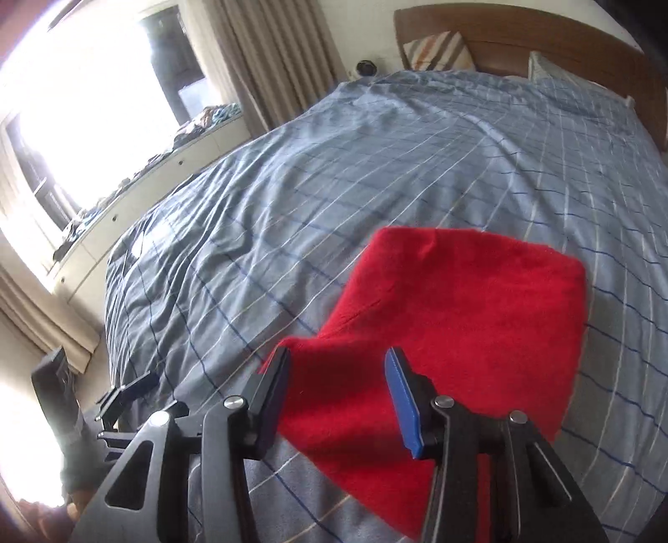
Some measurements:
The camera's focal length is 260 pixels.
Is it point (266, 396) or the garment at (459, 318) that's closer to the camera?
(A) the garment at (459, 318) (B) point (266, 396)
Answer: (B)
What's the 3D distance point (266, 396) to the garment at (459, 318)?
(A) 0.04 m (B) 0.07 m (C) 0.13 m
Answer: (C)
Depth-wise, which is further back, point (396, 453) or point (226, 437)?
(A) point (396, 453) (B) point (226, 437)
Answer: (A)
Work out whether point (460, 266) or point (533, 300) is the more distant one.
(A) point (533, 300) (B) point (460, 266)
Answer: (B)
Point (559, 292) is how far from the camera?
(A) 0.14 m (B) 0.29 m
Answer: (A)
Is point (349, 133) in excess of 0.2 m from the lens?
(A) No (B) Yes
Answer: (B)
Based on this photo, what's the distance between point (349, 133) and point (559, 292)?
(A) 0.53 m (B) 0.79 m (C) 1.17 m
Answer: (A)
